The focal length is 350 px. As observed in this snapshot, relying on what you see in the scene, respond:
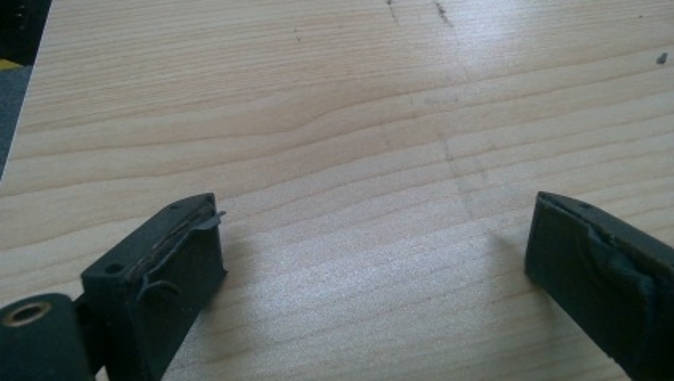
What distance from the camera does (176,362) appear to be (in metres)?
0.089

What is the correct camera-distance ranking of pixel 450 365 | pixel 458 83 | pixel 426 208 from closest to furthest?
1. pixel 450 365
2. pixel 426 208
3. pixel 458 83

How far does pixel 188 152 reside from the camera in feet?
0.390

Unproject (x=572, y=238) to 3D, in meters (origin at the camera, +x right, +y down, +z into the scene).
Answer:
(0.050, 0.010, 0.073)

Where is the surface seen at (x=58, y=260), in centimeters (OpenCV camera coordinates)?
(-8.3, 2.1, 10.2)

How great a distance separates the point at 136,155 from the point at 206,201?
0.053m

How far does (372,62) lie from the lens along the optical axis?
5.40 inches

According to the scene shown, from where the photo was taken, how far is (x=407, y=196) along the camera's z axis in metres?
0.110

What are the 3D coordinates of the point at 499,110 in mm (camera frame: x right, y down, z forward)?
(59, -29, 126)

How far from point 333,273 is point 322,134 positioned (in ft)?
0.160

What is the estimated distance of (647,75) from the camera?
0.132 meters

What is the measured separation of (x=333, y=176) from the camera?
114mm

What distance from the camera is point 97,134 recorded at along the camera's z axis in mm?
123

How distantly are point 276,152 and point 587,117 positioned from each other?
0.112 metres

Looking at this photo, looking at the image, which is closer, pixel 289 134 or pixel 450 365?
pixel 450 365

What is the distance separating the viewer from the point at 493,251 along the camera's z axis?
102 millimetres

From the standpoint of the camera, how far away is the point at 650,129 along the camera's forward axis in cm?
12.1

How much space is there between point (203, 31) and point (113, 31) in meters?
0.039

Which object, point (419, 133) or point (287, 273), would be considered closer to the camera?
point (287, 273)

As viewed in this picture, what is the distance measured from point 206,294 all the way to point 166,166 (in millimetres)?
55

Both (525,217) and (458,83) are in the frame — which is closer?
(525,217)

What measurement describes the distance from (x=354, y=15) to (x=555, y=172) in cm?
10.3

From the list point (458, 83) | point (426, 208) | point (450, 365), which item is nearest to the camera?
point (450, 365)
